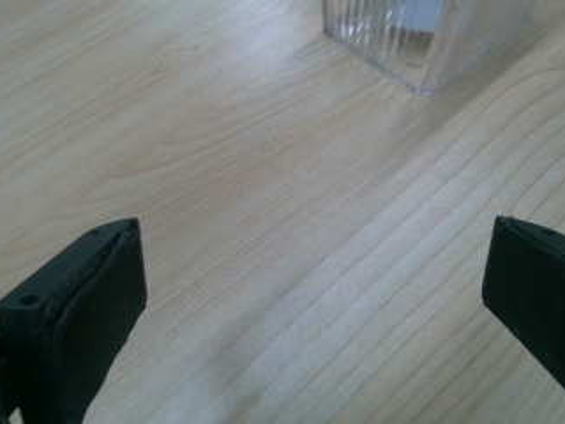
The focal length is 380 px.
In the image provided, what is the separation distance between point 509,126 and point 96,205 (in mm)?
208

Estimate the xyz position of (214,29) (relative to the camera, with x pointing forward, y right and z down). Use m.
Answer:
(0.240, -0.043, -0.116)

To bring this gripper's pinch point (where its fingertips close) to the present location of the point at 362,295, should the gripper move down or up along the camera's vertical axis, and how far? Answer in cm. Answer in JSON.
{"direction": "down", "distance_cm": 2.8}

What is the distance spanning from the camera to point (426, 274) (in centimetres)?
15.9

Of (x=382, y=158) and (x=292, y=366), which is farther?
(x=382, y=158)

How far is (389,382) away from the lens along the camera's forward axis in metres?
0.141

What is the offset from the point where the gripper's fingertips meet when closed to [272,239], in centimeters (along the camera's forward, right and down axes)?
(5.8, -1.1, 0.6)

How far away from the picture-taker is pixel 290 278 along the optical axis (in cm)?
16.1

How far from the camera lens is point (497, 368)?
5.58 inches

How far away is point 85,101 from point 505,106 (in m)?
0.230

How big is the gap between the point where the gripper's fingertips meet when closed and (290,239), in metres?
0.058

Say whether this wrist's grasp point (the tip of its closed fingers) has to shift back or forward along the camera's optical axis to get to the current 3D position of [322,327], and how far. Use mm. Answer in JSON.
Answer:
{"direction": "forward", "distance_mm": 38}

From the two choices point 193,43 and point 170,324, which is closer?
point 170,324

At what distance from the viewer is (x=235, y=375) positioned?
14.4cm

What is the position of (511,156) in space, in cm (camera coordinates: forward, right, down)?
(18.5, 10.9, -2.6)

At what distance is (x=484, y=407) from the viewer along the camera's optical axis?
0.135 meters

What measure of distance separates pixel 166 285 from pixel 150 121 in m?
0.096

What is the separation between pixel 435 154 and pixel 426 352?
0.305 ft

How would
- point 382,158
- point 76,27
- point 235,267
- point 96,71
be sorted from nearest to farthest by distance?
1. point 235,267
2. point 382,158
3. point 96,71
4. point 76,27

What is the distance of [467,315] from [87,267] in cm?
13.9

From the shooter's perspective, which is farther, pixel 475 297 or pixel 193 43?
pixel 193 43

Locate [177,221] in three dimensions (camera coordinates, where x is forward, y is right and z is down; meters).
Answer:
(0.177, -0.049, 0.005)

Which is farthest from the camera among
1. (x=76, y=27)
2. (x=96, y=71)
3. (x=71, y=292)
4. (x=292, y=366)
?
(x=76, y=27)

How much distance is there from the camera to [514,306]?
87 millimetres

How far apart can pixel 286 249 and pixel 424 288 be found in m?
0.059

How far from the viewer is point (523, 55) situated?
0.214 m

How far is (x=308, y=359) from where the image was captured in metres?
0.146
